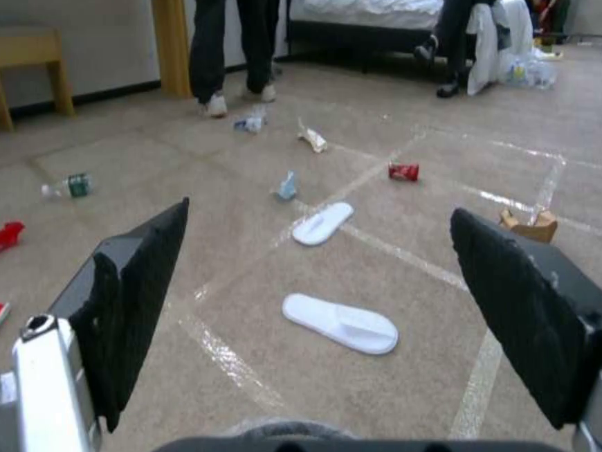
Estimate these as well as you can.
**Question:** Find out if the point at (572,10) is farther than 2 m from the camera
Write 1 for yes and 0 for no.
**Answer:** 1

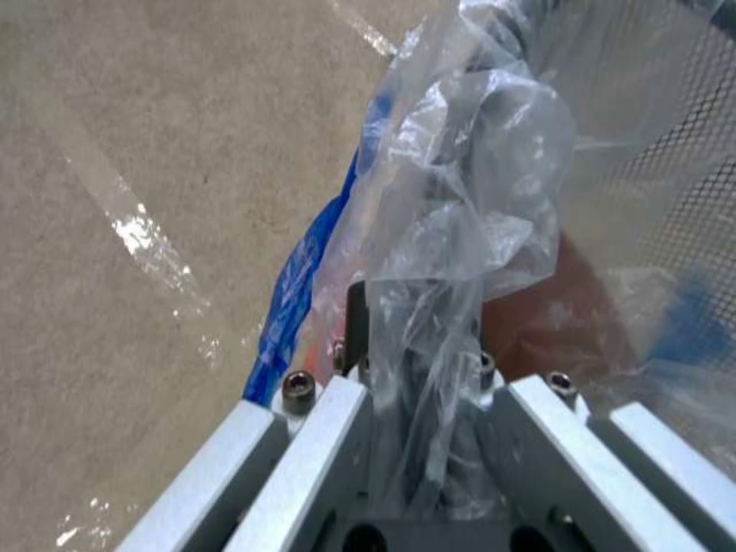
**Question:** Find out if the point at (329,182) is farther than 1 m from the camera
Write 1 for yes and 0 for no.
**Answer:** 0

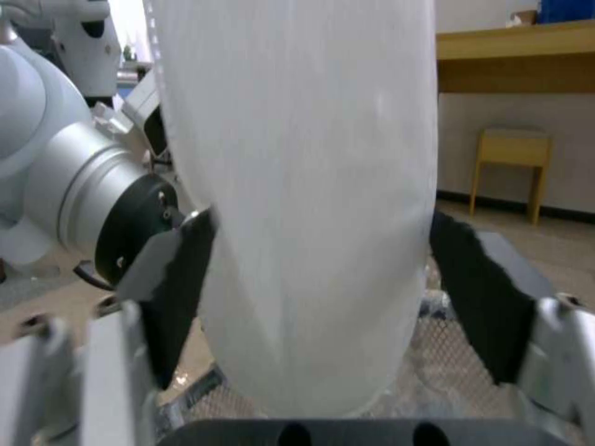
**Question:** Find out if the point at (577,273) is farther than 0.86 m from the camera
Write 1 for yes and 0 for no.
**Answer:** 1

